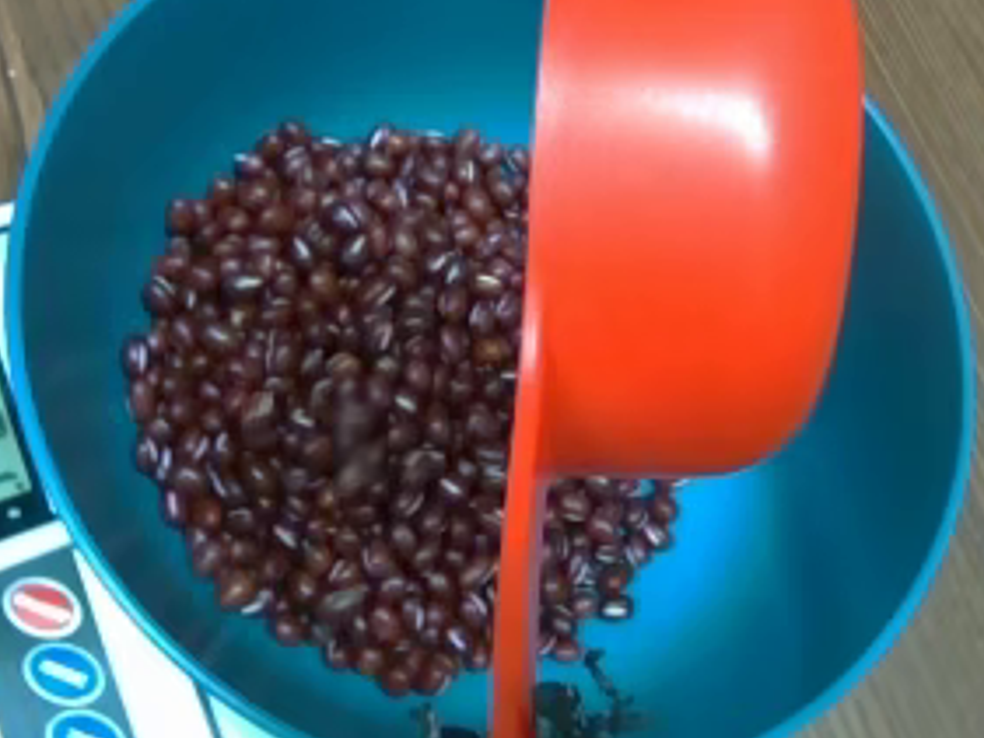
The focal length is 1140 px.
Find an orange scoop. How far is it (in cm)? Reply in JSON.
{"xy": [702, 33], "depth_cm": 9.9}
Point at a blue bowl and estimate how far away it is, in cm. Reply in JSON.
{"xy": [351, 15], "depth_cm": 23.4}
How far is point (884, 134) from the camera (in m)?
0.224
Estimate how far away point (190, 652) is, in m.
0.165
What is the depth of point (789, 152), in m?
0.099
